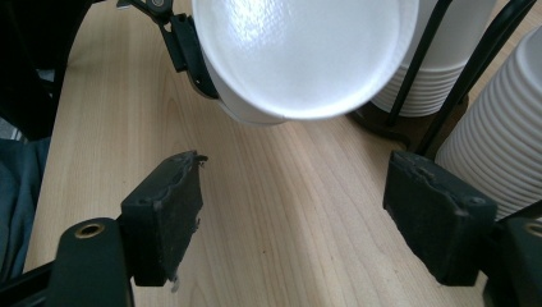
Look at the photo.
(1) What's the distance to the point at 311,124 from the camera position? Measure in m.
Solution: The depth of the point at 311,124 is 0.254 metres.
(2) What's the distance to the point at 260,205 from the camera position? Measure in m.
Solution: The depth of the point at 260,205 is 0.216 metres.
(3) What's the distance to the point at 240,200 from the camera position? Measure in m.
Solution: The depth of the point at 240,200 is 0.220 metres.
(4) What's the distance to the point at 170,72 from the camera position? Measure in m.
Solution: The depth of the point at 170,72 is 0.316 metres.
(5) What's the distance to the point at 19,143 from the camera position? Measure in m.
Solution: The depth of the point at 19,143 is 0.299 metres.
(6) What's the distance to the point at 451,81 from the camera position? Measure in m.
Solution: The depth of the point at 451,81 is 0.201 metres.
